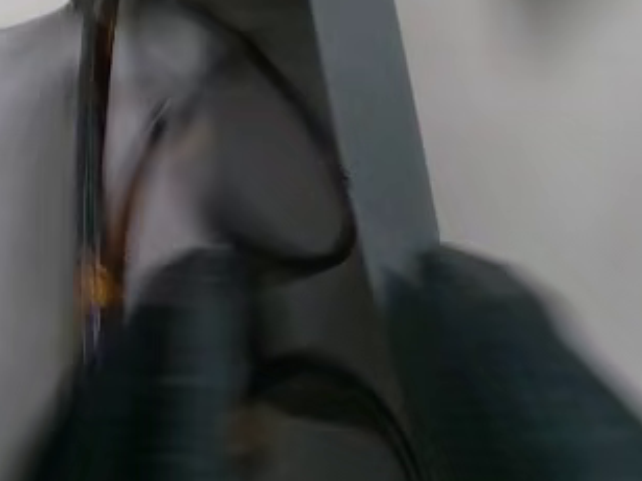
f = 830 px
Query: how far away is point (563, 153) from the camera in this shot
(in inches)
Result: Around 6 inches
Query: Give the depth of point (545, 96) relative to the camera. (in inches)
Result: Around 6 inches
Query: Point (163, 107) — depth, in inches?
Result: Around 6 inches
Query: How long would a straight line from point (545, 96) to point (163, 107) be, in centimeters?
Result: Around 7 centimeters
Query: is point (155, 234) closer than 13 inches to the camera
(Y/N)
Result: Y
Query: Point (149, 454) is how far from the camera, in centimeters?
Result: Around 7 centimeters
